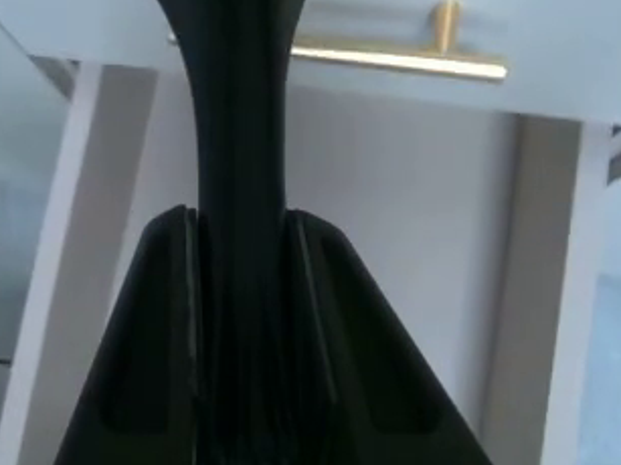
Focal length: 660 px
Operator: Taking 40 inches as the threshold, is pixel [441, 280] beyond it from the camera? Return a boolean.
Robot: False
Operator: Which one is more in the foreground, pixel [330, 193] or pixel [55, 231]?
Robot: Pixel [55, 231]
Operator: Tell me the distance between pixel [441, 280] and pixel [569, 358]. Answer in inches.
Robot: ~6.2 inches
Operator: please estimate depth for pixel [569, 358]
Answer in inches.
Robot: ~17.6 inches
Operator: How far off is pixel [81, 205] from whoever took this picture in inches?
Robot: ~18.0 inches
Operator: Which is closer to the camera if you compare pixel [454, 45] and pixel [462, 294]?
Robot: Pixel [454, 45]
